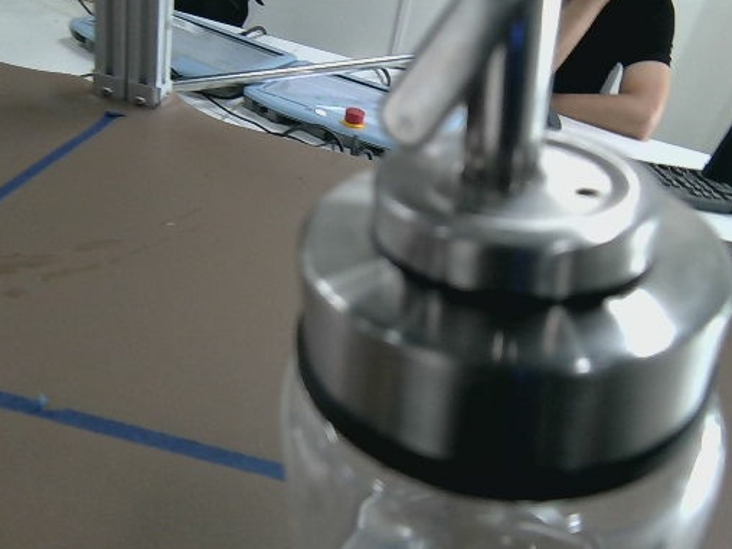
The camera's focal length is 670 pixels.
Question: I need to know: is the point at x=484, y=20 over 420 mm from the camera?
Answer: no

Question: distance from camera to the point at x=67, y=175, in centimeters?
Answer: 53.5 cm

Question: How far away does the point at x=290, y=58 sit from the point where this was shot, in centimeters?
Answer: 111.6 cm

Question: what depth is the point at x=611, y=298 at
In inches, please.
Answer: 9.4 in

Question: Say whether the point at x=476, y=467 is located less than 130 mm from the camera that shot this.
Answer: no

